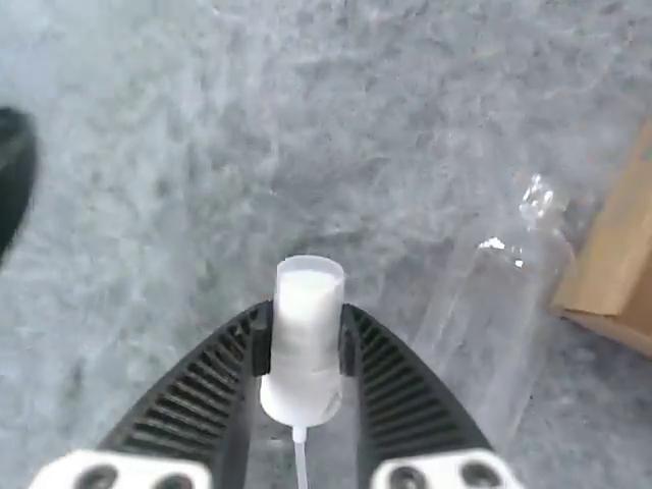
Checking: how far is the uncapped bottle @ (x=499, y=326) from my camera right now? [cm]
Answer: 18.6
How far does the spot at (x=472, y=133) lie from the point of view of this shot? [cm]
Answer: 19.5
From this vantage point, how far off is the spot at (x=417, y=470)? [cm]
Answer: 7.6
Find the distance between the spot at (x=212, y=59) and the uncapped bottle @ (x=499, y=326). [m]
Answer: 0.180
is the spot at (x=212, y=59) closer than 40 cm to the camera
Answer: yes
